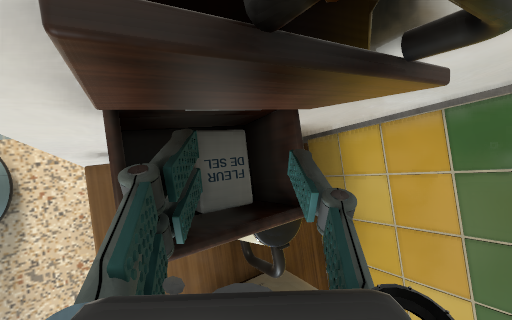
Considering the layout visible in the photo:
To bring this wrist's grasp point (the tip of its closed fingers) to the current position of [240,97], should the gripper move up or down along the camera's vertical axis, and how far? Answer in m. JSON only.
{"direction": "up", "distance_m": 0.039}

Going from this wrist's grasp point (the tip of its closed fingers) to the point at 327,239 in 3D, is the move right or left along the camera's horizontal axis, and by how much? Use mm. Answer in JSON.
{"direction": "right", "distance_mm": 36}

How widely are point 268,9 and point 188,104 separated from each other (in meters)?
0.083

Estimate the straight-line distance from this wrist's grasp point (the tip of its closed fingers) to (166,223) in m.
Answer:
0.050

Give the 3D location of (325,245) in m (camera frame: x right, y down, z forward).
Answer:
(0.029, 0.036, 0.094)

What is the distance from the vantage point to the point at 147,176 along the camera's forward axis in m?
0.086

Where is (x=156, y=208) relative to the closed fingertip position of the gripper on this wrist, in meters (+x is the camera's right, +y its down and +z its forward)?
(-0.034, 0.011, -0.040)

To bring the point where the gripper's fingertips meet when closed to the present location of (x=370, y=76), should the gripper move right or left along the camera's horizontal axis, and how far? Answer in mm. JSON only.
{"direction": "right", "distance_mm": 48}

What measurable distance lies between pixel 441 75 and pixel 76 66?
0.469 ft

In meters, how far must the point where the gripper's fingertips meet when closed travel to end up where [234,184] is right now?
0.072

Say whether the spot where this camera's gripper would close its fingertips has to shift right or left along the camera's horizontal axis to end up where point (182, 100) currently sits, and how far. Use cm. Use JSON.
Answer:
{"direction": "left", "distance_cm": 2.8}

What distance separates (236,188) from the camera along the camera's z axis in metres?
0.202

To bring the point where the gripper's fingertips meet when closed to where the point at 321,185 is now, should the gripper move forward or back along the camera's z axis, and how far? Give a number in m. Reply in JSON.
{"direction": "back", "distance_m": 0.025}

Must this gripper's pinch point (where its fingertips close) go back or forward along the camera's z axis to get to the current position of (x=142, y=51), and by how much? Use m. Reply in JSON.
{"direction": "back", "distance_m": 0.087}

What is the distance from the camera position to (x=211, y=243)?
15.4 centimetres

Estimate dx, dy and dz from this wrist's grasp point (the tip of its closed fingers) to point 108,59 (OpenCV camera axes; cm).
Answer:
(-2.5, -3.0, -8.4)

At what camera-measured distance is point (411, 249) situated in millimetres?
516

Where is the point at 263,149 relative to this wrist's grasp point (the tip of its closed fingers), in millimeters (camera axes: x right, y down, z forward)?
(15, -21, 118)

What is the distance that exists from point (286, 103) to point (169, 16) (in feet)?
0.352

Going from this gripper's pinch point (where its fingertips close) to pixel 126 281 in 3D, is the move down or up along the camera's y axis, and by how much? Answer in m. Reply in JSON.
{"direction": "down", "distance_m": 0.020}
